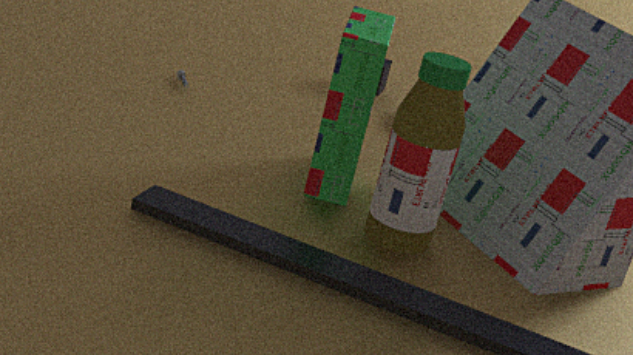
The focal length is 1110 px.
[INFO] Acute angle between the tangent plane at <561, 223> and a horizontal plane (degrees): 63
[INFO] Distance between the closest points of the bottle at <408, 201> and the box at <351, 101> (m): 0.023
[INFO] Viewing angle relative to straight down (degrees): 67
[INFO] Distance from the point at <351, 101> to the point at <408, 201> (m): 0.078
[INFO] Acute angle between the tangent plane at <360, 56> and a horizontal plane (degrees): 90
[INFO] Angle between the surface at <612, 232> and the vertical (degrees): 0
